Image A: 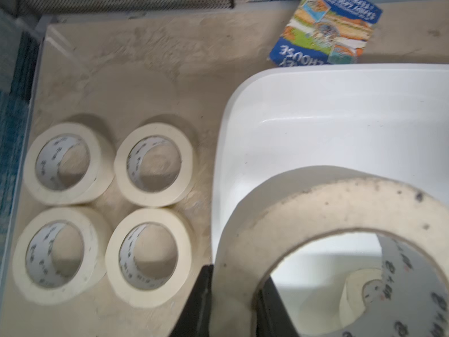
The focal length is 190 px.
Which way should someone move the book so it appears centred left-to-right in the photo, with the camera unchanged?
Left.

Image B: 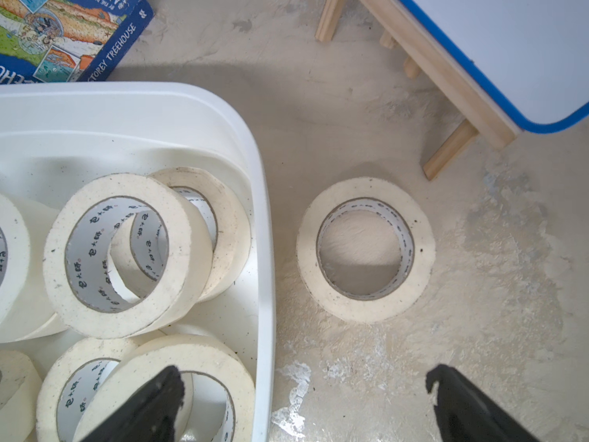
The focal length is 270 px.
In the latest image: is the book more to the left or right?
Left.

